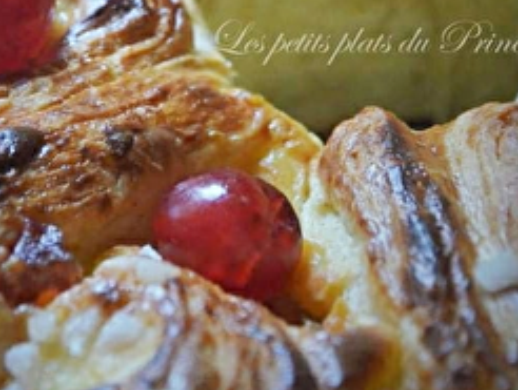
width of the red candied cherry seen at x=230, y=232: 0.7 in
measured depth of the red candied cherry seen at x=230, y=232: 8.9 in
